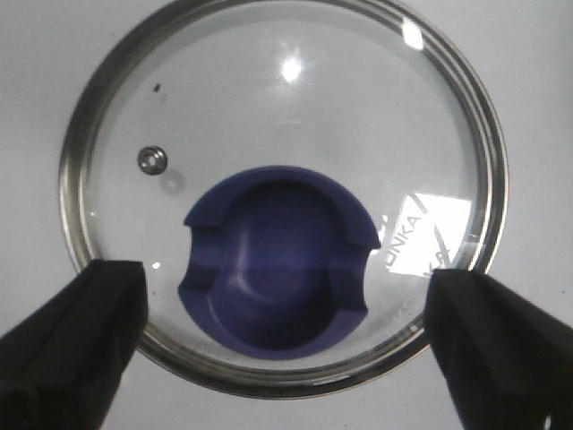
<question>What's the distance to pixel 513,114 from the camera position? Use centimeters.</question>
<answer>That's 16.8 cm.</answer>
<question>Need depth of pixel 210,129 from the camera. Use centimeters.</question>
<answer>About 16.8 cm from the camera.</answer>
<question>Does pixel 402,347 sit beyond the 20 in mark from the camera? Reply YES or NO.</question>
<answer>NO</answer>
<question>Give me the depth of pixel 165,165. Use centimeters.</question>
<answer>Close to 15.3 cm.</answer>
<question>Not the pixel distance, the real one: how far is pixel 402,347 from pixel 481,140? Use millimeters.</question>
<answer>Straight line: 94 mm.</answer>
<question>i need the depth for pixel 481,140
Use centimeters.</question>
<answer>About 16.9 cm from the camera.</answer>
